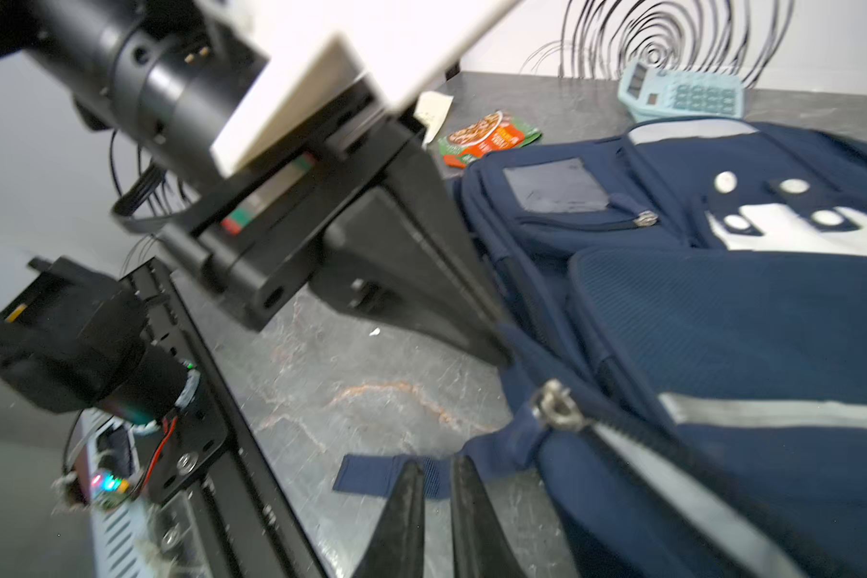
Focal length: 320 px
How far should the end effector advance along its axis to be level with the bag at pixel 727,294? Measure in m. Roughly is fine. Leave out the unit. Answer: 0.08
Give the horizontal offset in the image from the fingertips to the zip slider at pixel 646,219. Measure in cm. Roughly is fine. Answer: 17 to the right
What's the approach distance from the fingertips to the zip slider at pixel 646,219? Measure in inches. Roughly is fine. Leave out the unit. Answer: 7
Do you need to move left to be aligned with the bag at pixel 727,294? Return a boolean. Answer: False
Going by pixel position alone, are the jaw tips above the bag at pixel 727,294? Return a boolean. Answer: False
